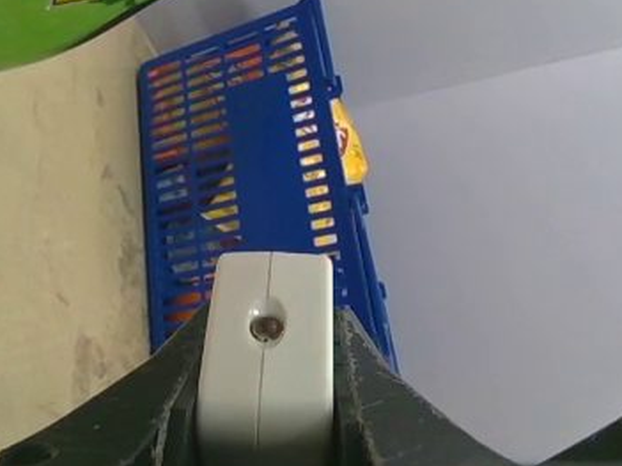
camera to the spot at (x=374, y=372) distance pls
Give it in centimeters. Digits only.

10.5

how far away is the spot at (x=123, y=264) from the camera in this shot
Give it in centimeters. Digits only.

59.1

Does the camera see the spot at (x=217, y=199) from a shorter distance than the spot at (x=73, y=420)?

no

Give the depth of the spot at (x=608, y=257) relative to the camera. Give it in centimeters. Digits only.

85.7

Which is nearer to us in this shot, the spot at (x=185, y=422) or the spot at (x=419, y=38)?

spot at (x=185, y=422)

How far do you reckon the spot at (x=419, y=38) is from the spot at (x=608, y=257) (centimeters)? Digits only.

36.7

